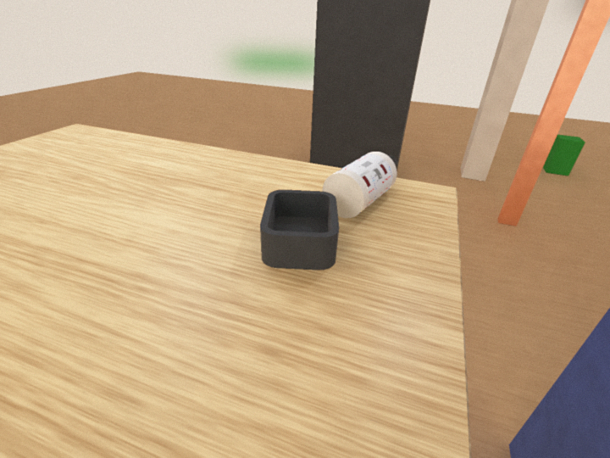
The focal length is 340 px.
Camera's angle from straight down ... 57°
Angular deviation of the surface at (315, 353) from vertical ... 90°
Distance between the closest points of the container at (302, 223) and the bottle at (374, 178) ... 0.024 meters
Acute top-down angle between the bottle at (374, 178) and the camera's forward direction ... 35°
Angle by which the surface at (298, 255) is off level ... 90°
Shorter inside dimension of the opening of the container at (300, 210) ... 0.072 meters
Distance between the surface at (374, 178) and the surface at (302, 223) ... 0.122 meters
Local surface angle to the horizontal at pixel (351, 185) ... 90°
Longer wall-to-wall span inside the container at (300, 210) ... 0.094 meters
